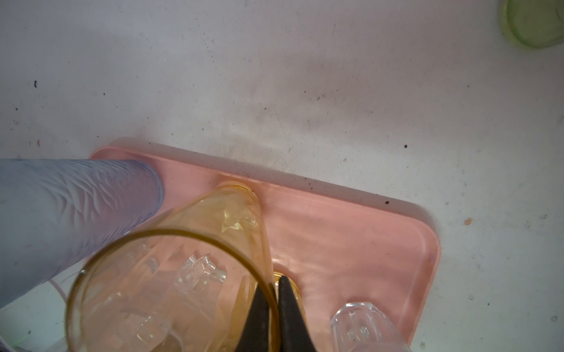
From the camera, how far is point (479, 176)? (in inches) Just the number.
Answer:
7.4
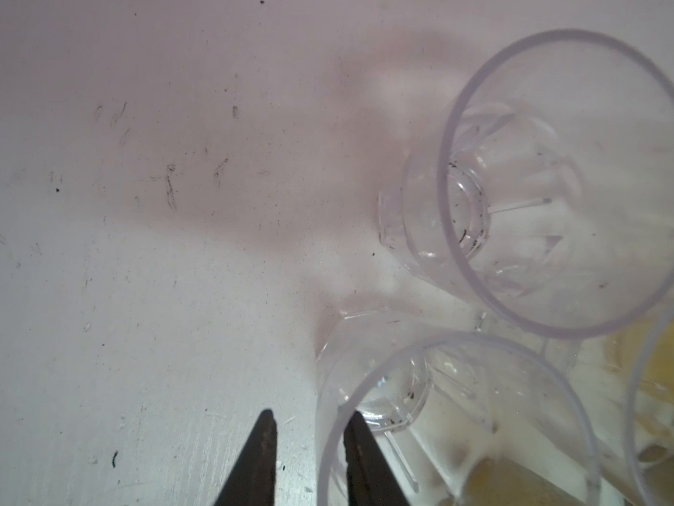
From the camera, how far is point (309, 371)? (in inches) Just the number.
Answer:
6.9
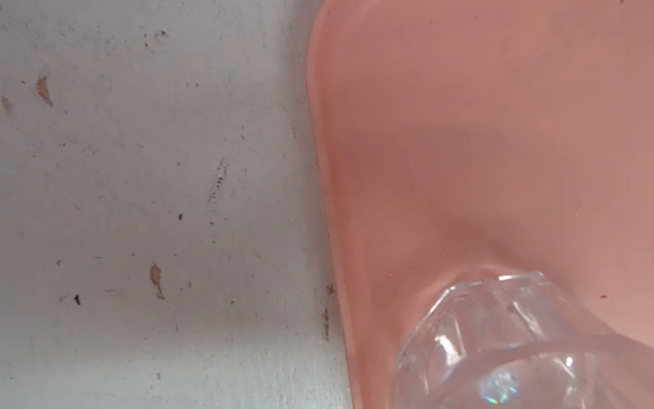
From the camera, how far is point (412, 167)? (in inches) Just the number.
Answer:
6.0
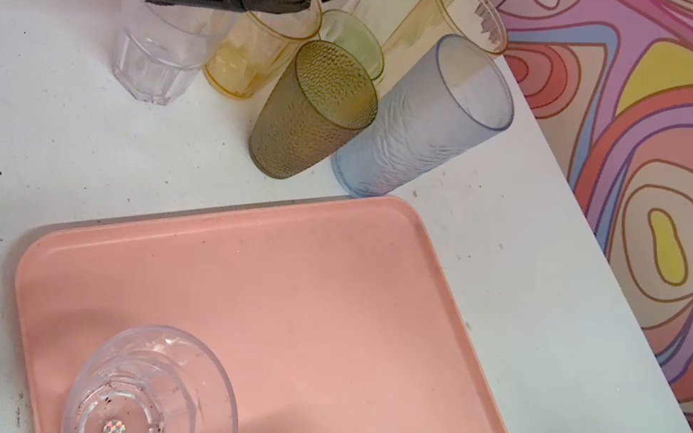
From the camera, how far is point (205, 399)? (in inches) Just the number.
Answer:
9.4
